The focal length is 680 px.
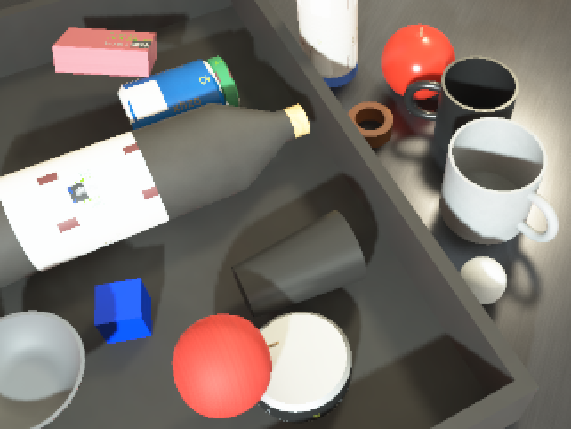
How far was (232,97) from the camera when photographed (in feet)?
2.324

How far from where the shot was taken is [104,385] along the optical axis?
1.937ft

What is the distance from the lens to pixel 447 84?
68.8cm

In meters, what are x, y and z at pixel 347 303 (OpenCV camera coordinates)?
(0.057, 0.080, 0.611)

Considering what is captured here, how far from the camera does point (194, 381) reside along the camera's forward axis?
0.484 metres

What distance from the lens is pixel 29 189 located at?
60.1 cm

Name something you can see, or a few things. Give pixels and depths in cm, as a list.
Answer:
- jar (178,91): 69.1 cm
- bottle (114,189): 60.7 cm
- ball (484,278): 57.0 cm
- box (105,52): 69.2 cm

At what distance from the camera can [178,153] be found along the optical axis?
61.7cm

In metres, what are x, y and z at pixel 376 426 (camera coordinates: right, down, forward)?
(0.074, 0.171, 0.547)

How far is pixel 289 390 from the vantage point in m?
0.535

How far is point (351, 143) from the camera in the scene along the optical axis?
0.626m
